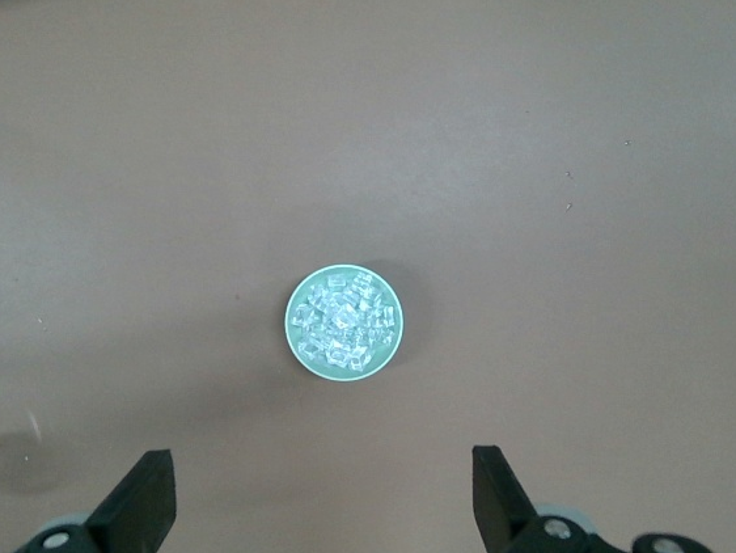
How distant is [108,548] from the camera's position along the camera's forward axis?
11.1 centimetres

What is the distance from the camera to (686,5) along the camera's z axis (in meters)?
0.606

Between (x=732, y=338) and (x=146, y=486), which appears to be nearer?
(x=146, y=486)

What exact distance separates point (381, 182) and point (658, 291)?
1.213 ft

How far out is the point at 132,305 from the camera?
0.625 m

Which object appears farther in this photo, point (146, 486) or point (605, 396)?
point (605, 396)

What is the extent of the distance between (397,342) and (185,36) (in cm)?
44.5

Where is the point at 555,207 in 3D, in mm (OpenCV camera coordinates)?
(230, -84, 624)

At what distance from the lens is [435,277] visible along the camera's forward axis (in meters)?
0.628

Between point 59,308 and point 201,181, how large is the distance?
0.790 feet

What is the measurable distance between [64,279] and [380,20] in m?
0.502

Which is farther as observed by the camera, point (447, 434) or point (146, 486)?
point (447, 434)

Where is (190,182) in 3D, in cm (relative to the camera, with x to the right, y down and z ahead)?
(-21.7, -11.5, 61.4)

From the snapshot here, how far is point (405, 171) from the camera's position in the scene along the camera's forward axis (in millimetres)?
617

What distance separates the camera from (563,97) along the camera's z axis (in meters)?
0.613

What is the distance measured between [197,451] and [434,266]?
38.1 centimetres

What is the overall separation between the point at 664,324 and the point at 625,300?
2.32 inches

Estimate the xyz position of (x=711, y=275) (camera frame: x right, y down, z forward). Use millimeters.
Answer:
(428, -1, 634)

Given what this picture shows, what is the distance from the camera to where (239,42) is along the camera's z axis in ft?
1.972

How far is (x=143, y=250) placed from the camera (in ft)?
2.034

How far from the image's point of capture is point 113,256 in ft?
2.034
